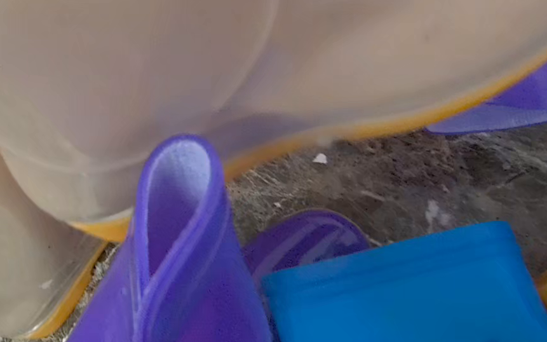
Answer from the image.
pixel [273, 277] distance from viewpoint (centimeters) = 26.9
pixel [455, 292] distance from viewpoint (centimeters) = 28.4
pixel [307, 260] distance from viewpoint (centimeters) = 30.5
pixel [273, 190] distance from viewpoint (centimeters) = 37.3
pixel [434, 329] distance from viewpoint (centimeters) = 27.4
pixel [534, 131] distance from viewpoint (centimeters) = 40.0
